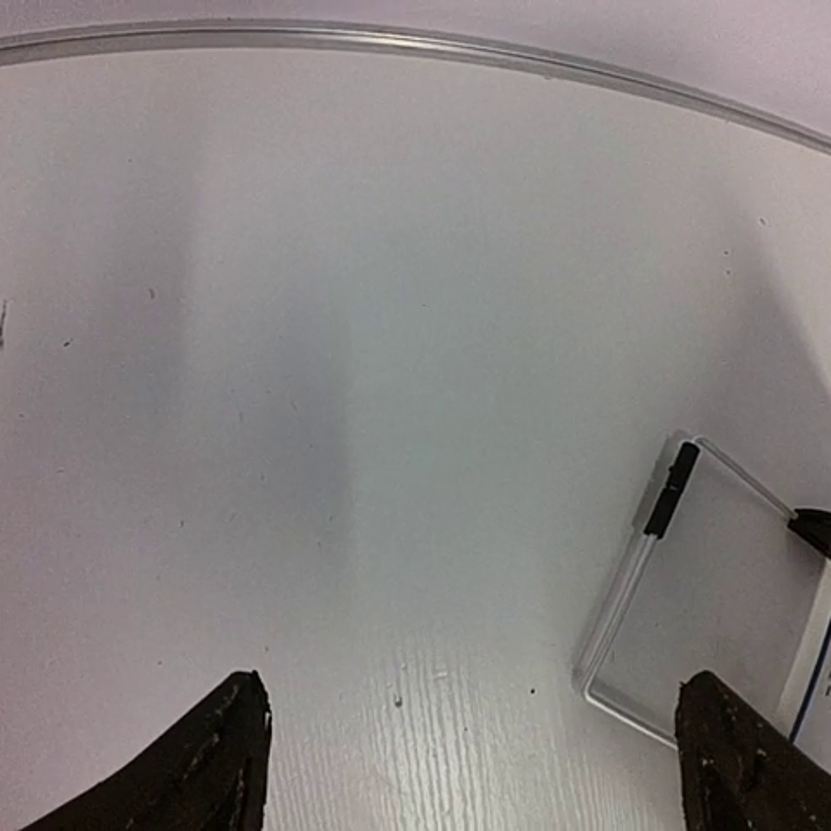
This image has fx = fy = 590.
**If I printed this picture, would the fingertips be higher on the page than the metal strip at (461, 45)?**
no

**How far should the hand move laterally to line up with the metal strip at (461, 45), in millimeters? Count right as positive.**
-14

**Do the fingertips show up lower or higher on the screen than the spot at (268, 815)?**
higher

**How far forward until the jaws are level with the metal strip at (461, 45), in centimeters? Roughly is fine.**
38

